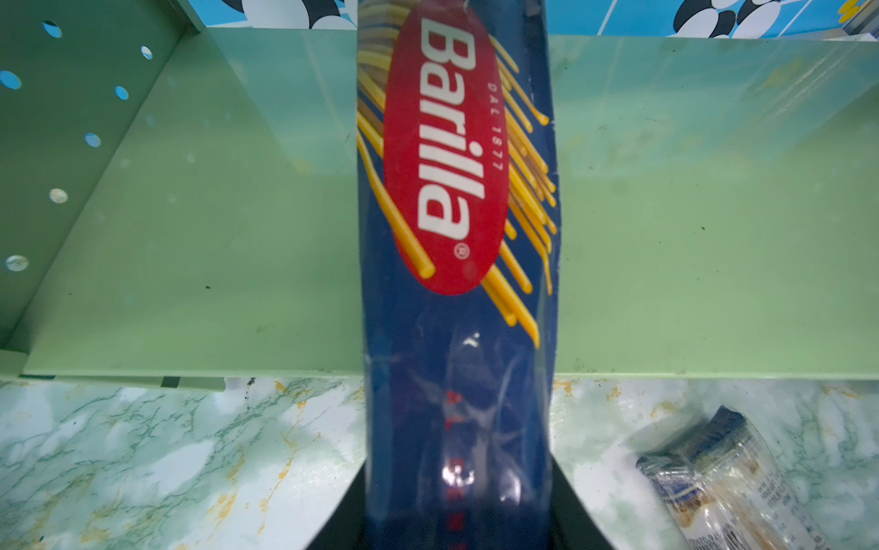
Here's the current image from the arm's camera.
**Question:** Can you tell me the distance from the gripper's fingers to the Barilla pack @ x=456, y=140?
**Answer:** 80 mm from the fingertips.

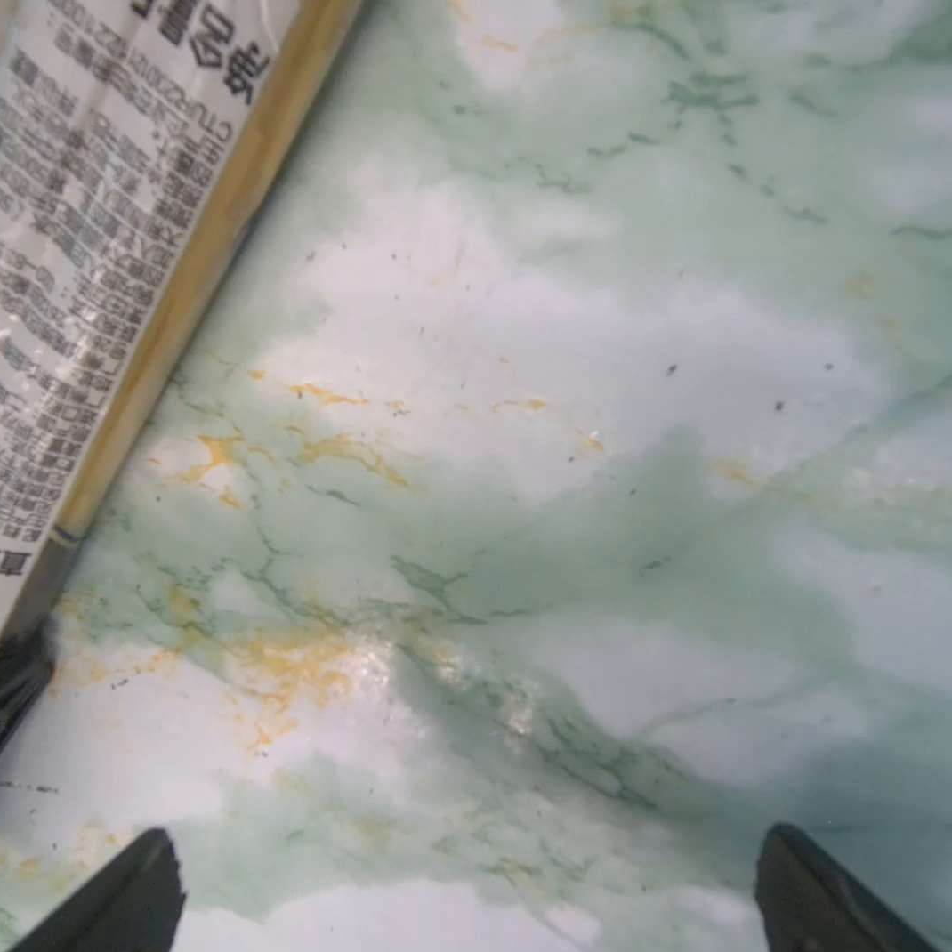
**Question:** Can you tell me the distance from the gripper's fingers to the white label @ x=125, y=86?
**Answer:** 130 mm from the fingertips.

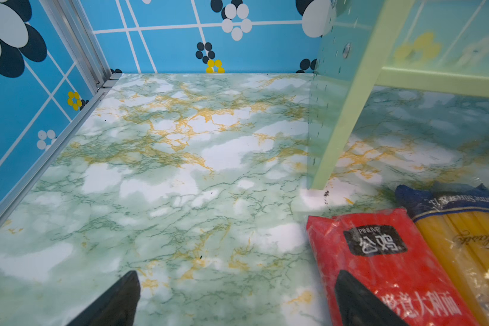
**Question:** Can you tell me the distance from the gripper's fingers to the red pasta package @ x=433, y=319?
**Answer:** 122 mm from the fingertips.

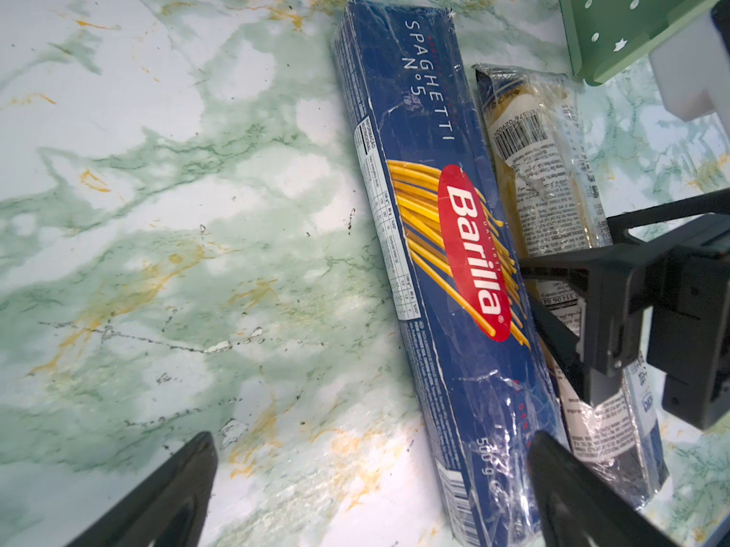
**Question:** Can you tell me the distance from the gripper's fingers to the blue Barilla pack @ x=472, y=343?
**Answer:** 79 mm from the fingertips.

